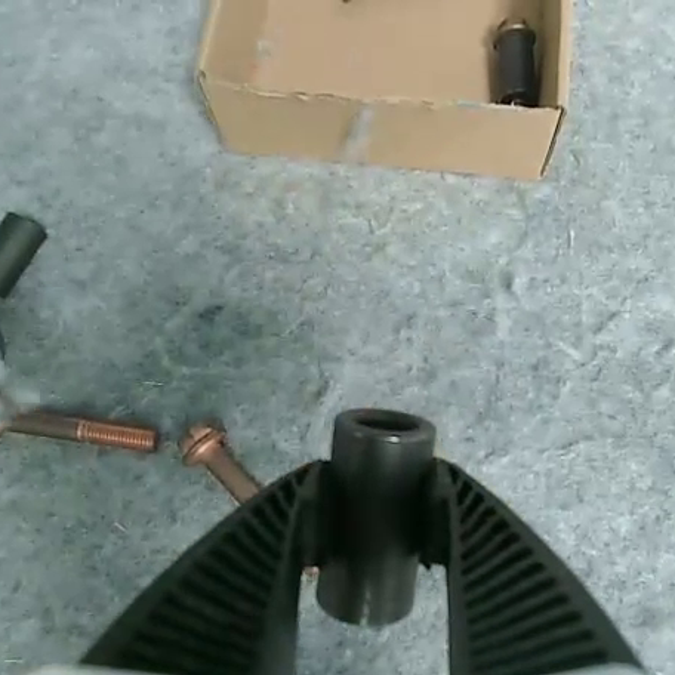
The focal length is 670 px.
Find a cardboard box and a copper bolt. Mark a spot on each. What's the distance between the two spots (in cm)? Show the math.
Cardboard box: at (376, 82), depth: about 32.7 cm
Copper bolt: at (34, 422), depth: about 27.0 cm
Gap in the image plane: about 21.0 cm
Depth gap = 32.7 - 27.0 = 5.7 cm
Distance = sqrt(gap in the image plane^2 + depth gap^2) = sqrt(21.0^2 + 5.7^2) = 21.8 cm
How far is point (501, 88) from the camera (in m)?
0.313
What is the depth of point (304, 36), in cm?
33.5
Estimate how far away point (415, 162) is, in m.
0.307
